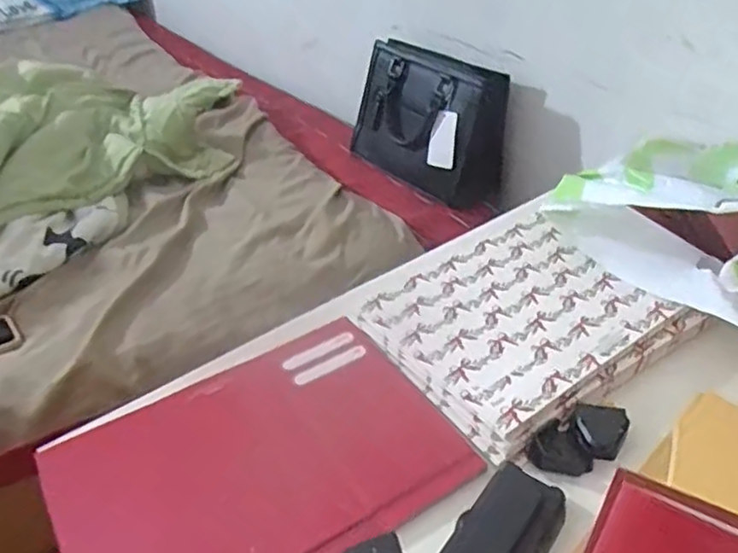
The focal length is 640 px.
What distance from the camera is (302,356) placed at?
524 mm

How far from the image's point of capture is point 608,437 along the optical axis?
1.434ft

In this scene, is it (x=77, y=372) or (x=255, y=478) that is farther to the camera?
(x=77, y=372)

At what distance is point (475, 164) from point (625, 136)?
22.3cm

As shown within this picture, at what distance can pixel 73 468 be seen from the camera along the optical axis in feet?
1.464

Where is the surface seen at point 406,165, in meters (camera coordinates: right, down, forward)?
(0.060, -0.178, 1.027)

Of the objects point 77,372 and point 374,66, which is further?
point 374,66

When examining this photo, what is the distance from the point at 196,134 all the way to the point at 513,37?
55.7 cm

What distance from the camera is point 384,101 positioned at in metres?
1.046

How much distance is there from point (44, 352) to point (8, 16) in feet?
4.371

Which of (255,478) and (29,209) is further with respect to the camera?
(29,209)

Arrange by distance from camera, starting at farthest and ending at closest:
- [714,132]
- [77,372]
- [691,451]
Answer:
[714,132], [77,372], [691,451]

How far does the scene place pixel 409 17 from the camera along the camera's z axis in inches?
42.14

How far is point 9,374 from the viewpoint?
66.9cm

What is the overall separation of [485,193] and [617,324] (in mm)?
540

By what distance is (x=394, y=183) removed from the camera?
1.035m

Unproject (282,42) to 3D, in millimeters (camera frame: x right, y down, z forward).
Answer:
(-200, -540, 1467)

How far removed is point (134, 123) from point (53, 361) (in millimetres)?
547

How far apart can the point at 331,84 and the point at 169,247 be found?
0.670 meters

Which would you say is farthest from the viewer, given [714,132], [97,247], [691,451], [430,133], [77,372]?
[430,133]

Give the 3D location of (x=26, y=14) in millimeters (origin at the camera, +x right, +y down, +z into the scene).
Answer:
(-908, -695, 1686)

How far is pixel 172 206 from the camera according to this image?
3.103 ft

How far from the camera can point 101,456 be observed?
0.455 meters
